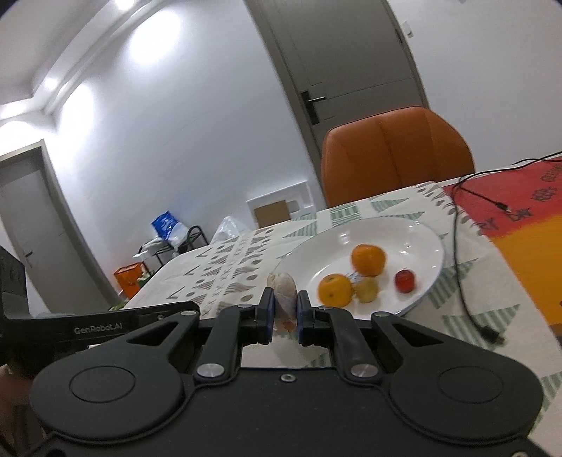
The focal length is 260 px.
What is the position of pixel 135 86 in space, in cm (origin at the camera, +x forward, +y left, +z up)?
(162.4, 124.6, 118.8)

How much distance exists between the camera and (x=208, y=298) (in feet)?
1.313

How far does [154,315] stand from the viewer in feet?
0.496

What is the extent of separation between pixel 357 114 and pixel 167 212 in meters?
1.631

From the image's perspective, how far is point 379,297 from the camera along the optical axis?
0.266 meters

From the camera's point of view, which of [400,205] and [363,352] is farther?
[400,205]

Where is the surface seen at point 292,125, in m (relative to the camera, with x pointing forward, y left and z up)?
(1.633, -0.027, 0.702)

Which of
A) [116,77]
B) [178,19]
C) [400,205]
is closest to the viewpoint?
[400,205]

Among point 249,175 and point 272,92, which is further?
point 249,175

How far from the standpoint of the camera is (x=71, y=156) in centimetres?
197.2

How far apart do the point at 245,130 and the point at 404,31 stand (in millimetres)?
1293

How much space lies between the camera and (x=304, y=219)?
571 millimetres

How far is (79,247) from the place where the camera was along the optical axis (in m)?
2.126

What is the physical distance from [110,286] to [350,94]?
113.67 inches

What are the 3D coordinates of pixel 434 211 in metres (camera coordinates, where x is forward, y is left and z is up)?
(0.378, -0.237, 0.034)

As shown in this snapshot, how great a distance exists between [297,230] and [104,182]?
2.386m

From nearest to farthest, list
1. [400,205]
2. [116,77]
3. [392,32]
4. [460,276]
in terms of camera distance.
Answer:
[460,276], [400,205], [392,32], [116,77]

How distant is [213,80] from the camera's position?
5.123ft

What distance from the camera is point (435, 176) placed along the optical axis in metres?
0.703

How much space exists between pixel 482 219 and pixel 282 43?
5.446ft

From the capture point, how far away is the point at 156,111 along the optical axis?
1703mm

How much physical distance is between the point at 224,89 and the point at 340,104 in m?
0.795

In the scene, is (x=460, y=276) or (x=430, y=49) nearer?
(x=460, y=276)
